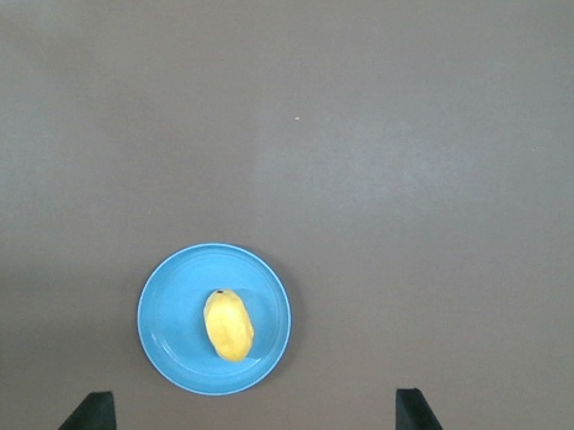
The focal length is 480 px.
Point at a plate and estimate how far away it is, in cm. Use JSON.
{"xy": [171, 322], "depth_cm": 62.7}
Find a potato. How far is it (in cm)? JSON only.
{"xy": [229, 324], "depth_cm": 57.1}
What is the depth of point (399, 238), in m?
0.62
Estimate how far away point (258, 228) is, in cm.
62.7
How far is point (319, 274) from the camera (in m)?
0.63
